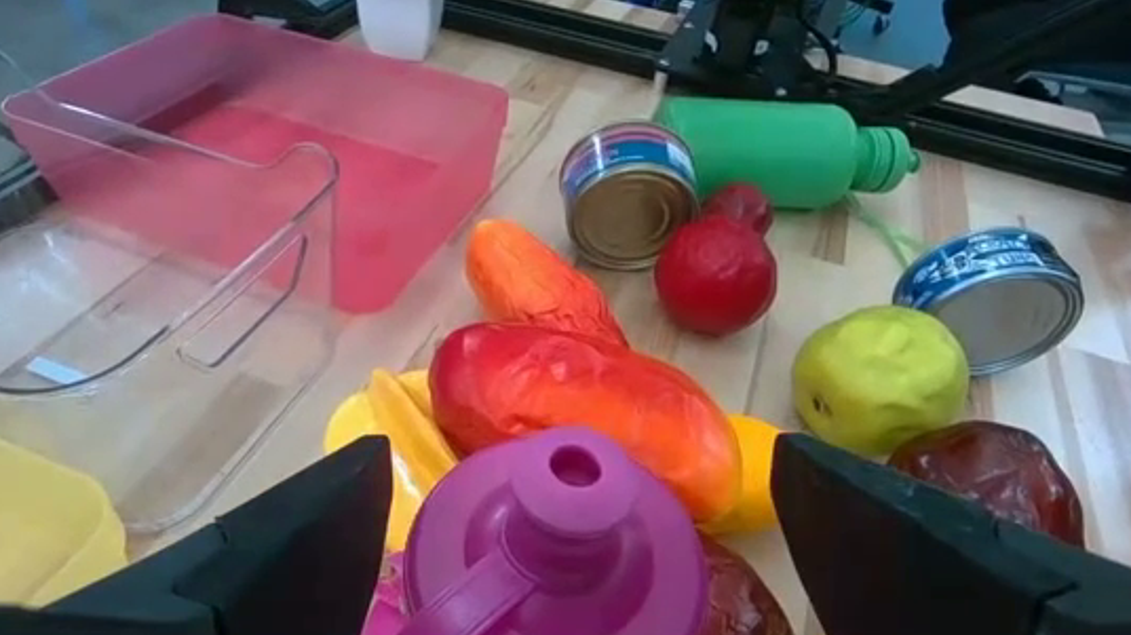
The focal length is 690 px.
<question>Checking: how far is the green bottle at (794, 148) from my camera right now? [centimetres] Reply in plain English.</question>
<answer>From the lens, the green bottle at (794, 148) is about 45.9 centimetres away.</answer>
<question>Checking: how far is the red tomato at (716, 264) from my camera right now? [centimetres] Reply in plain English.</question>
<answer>From the lens, the red tomato at (716, 264) is about 36.7 centimetres away.</answer>
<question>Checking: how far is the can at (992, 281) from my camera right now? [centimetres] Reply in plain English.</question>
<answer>From the lens, the can at (992, 281) is about 34.4 centimetres away.</answer>
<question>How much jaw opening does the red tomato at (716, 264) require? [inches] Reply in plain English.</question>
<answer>The breadth of the red tomato at (716, 264) is about 2.5 inches.</answer>
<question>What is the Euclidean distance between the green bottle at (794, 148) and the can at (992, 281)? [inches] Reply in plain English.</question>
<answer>The distance of the green bottle at (794, 148) from the can at (992, 281) is about 6.4 inches.</answer>
